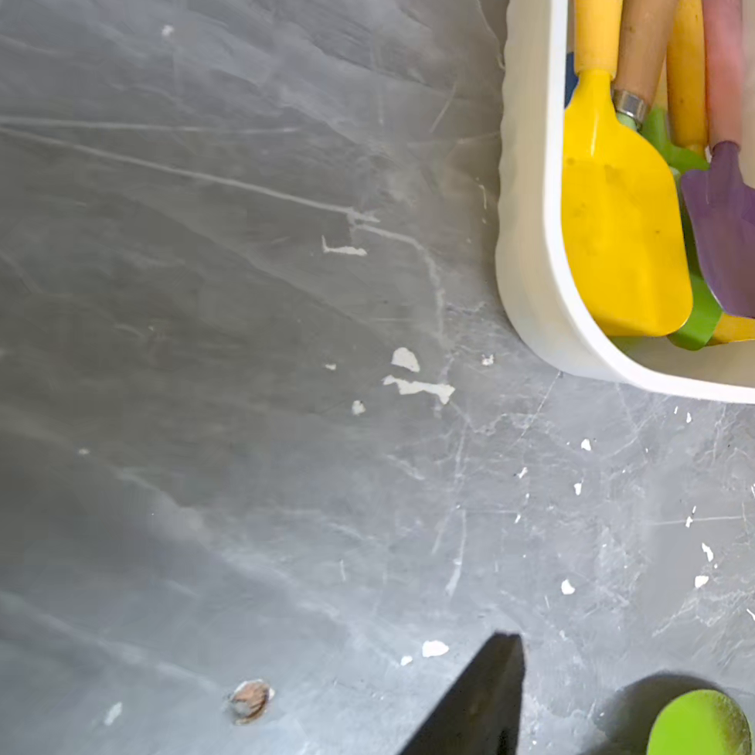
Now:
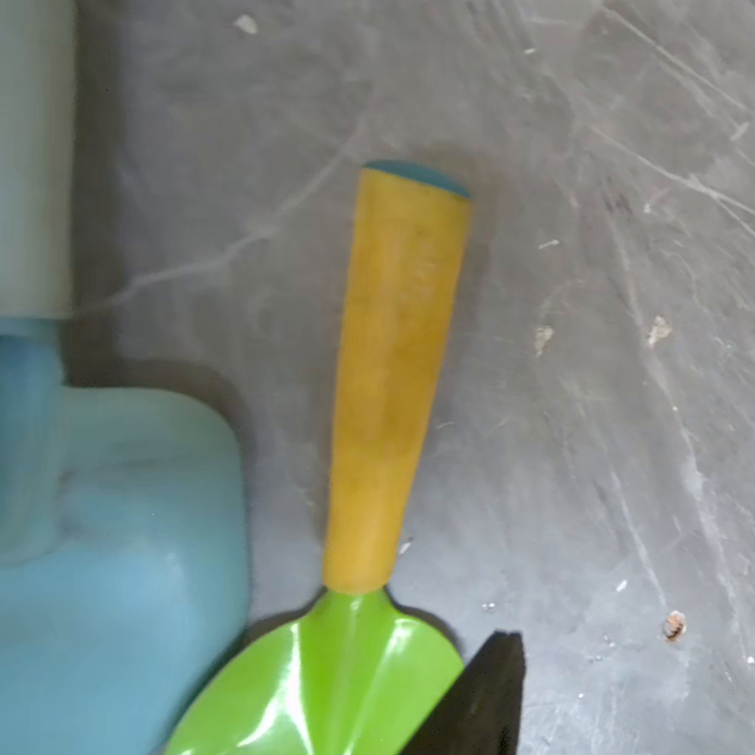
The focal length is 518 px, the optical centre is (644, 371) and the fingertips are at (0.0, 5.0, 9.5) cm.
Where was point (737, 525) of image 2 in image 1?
[300, 534]
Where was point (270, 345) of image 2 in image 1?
out of view
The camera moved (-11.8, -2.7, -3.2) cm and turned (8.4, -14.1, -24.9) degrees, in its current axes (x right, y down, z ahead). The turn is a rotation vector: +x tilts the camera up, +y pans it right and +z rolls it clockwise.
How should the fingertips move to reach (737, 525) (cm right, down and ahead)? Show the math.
Same point in image 1: (300, 534)
Lens distortion: small
Corrected for the turn = (300, 534) rotated by (-8.4, 14.1, 24.9) degrees = (403, 469)
Shift in x = 403 − 737 = -334 px
Pixels from centre = 403 − 644 = -241 px
Depth = (focal length × move right − pixels from centre × move ahead) ÷ shift = (518 × (-11.8) − (-241) × (-3.2)) ÷ (-334) = (-6112.4 − 771.2) ÷ (-334) = -6883.6 ÷ (-334) = 20.6 cm
Right of the camera ≈ 3.7 cm
Down from the camera ≈ 5.7 cm
Offset = (right, down, depth) − fingertips = (3.7, 5.7, 20.6) − (0.0, 5.0, 9.5) = (3.7, 0.7, 11.1) cm
Is that point where the fingertips would close? no
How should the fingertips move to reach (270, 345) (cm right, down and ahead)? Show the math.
Same point in image 1: out of view, so can't triangulate
Depth by eye ≈ 13.8 cm
Right of the camera = (x − centre x) × depth ÷ focal length = (270 − 644) × 13.8 ÷ 518 = -10.0 cm
Down from the camera = (y − centre y) × depth ÷ focal length = (345 − 371) × 13.8 ÷ 518 = -0.7 cm
Offset = (right, down, depth) − fingertips = (-10.0, -0.7, 13.8) − (0.0, 5.0, 9.5) = (-10.0, -5.7, 4.3) cm
Is that point where the fingertips would close? no
